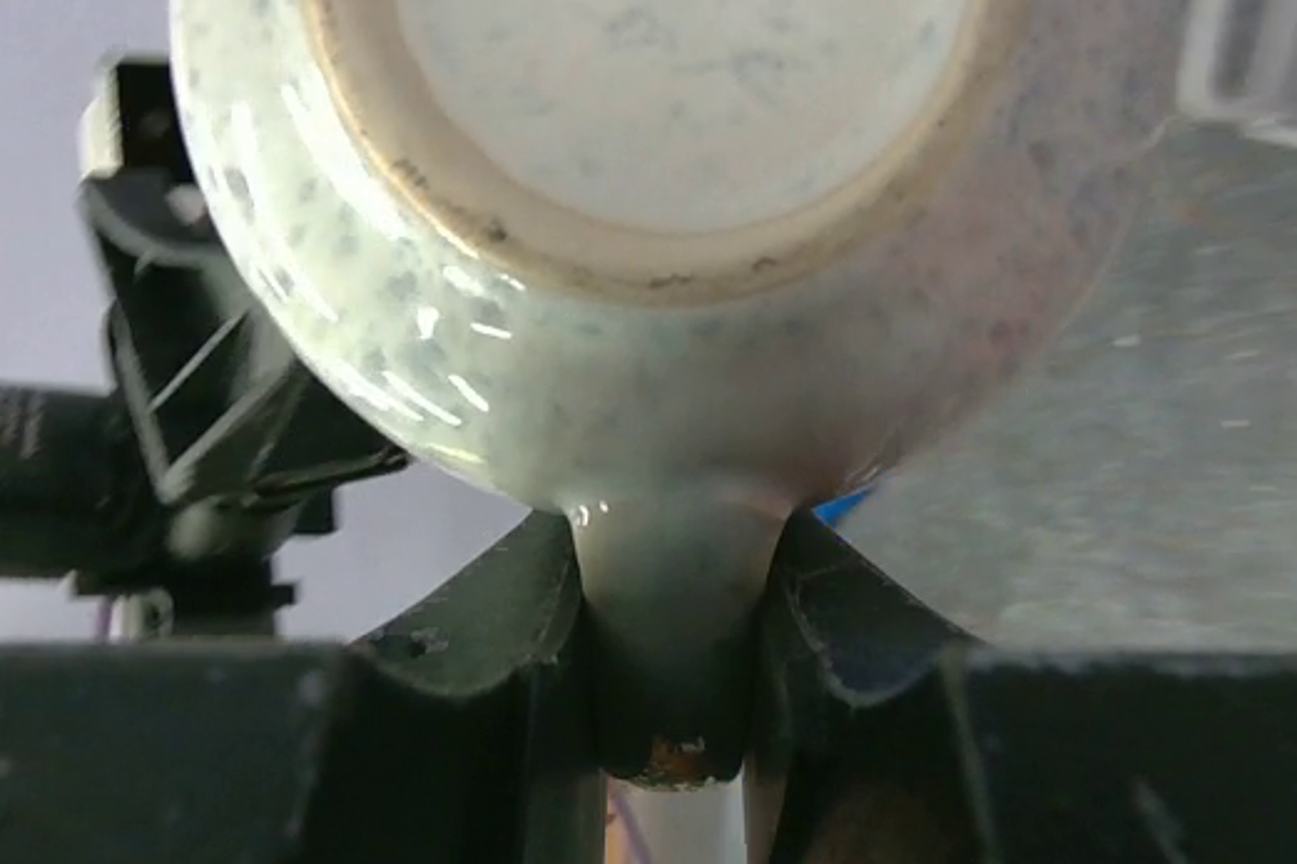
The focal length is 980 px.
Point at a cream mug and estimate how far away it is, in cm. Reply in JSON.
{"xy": [533, 31], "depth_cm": 6.9}
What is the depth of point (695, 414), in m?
0.076
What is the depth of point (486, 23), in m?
0.069
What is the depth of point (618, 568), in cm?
8.5
